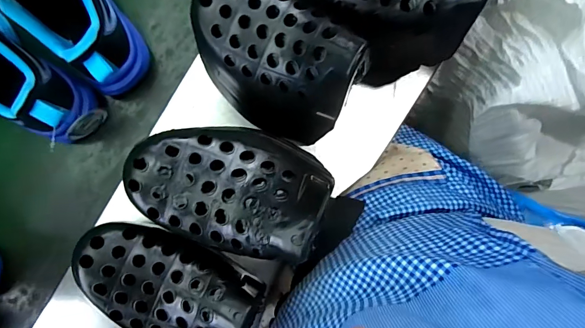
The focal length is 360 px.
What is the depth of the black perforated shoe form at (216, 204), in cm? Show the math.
Opposite edges: (129, 152), (319, 225)
Physical size ≈ 13.9 cm
Size in pixels = √((319 - 129)² + (225 - 152)²) = 204 px
Distance = focal length · physical size / size in pixels = 360 · 13.9 / 204 = 24.5 cm
